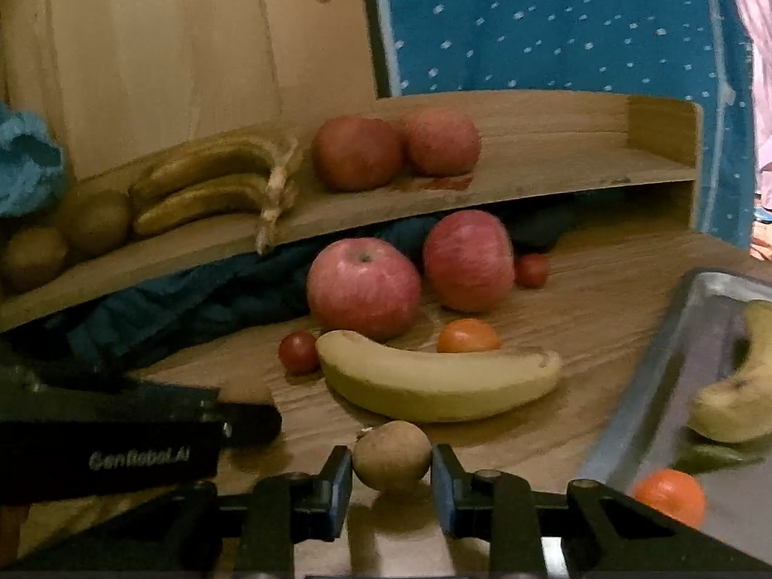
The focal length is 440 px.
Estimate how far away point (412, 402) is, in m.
0.190
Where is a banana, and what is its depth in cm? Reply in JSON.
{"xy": [416, 387], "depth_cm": 18.8}
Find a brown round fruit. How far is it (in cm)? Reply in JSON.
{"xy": [356, 154], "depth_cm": 29.9}
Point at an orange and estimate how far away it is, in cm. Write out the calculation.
Pixel: (466, 335)
Edges: (439, 336), (497, 333)
Size in the image = sqrt((497 - 439)**2 + (336 - 333)**2) = 58 px
True size ~ 3.0 cm
Distance from the camera = focal length * true size / size in the image = 440 * 3.0 / 58 = 22.8 cm
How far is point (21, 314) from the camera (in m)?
0.243
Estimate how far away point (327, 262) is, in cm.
25.5
